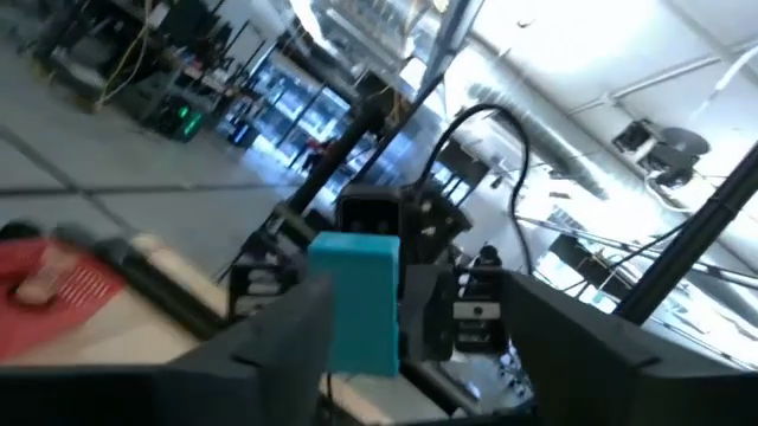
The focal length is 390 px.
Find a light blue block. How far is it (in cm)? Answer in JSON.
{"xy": [353, 256], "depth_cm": 13.8}
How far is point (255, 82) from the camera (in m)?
4.740
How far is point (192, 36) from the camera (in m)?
4.101
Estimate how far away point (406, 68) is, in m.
4.546
